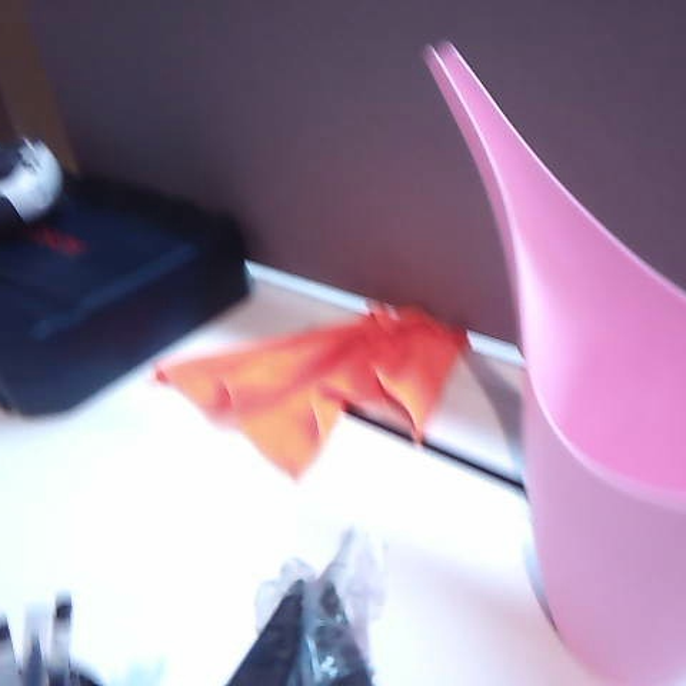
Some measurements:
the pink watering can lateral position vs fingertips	Right: 6 inches.
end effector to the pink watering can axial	8 inches.
